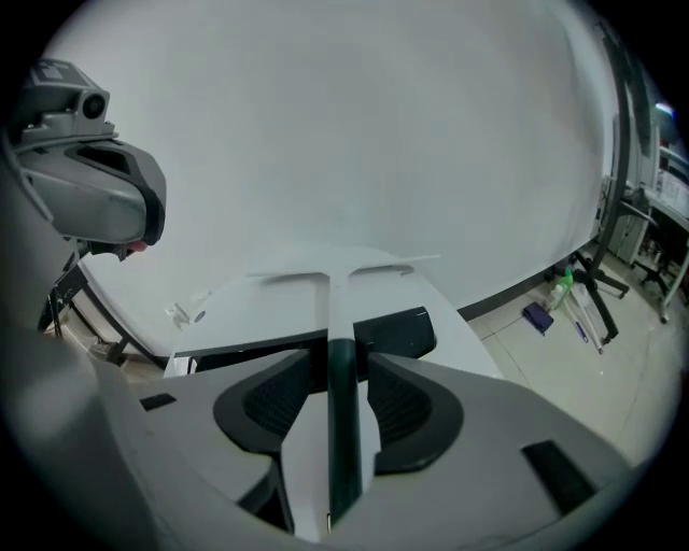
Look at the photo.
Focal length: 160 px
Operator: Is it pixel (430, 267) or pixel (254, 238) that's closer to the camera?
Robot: Pixel (254, 238).
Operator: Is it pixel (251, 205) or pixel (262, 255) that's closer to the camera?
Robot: Pixel (251, 205).
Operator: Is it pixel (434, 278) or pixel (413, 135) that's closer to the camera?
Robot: Pixel (413, 135).
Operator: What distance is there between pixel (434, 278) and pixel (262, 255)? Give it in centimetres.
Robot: 48.8 centimetres.
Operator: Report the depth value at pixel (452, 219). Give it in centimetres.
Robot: 37.2 centimetres.
